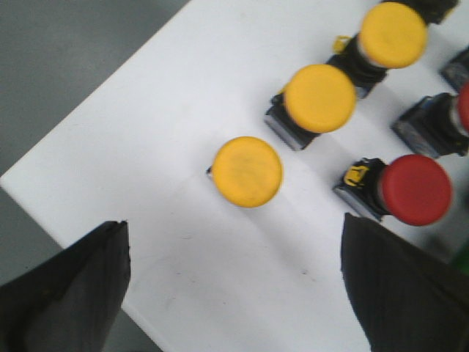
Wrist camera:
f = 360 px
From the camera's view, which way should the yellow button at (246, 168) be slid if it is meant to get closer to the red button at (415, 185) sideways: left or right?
Right
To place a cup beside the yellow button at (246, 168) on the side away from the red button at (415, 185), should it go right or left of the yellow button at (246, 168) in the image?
Left
